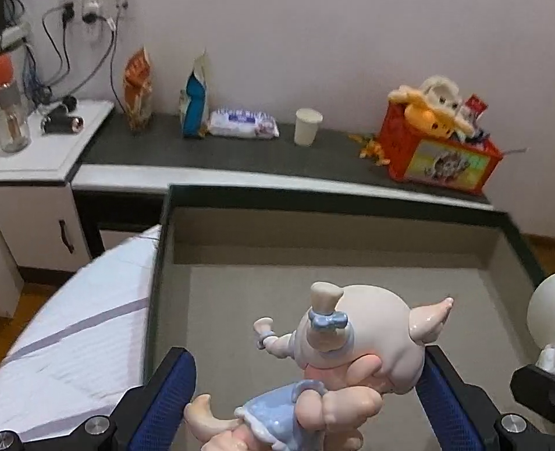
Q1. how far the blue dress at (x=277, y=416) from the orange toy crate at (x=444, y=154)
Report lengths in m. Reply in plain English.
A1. About 0.976 metres, straight-line.

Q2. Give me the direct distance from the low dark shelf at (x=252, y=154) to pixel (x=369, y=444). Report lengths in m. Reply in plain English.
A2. Approximately 0.823 metres.

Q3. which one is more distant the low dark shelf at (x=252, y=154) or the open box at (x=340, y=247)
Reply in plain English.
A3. The low dark shelf, I'd say.

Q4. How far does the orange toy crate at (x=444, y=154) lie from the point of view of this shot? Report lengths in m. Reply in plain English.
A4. About 0.904 metres from the camera.

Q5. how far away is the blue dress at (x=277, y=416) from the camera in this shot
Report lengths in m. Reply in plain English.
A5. Close to 0.079 metres.

